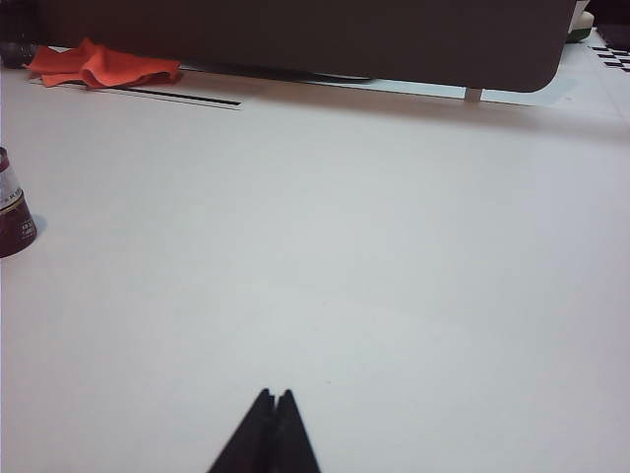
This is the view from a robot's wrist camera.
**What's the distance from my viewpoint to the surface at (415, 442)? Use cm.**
Maybe 23.1 cm.

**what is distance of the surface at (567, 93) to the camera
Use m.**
0.717 m from the camera.

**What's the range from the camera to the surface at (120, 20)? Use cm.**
77.4 cm from the camera.

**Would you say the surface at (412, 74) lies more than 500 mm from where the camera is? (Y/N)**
Y

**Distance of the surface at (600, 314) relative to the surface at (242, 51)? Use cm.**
Just about 64.3 cm.

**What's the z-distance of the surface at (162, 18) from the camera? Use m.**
That's 0.748 m.

